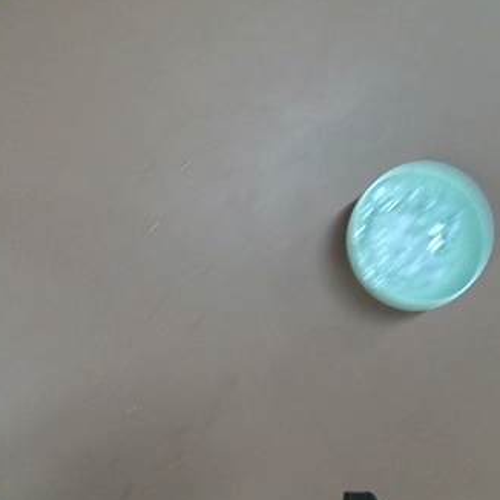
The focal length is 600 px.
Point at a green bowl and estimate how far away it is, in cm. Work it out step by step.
Pixel: (422, 232)
Opposite edges: (366, 290), (474, 182)
Size in the image = √((474 − 366)² + (290 − 182)²) = 153 px
Physical size ≈ 14.3 cm
Depth = focal length × physical size ÷ size in the image = 600 × 14.3 ÷ 153 = 56.1 cm
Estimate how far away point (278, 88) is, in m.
0.603
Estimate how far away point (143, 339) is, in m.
0.601
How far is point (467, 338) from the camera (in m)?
0.610
